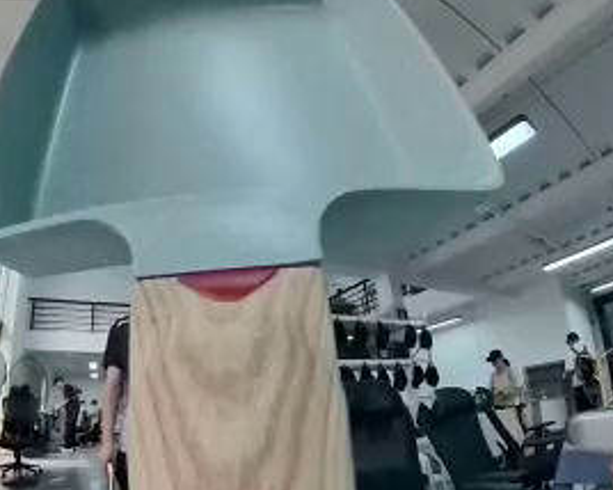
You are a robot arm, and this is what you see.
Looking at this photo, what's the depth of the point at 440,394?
1801mm or so.
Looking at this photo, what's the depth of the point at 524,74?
1973mm or so.
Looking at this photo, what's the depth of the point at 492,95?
2123mm or so.
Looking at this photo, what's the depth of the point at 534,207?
3633mm or so.
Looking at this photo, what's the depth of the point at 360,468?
1151mm or so.
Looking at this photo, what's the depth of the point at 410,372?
3404mm or so.
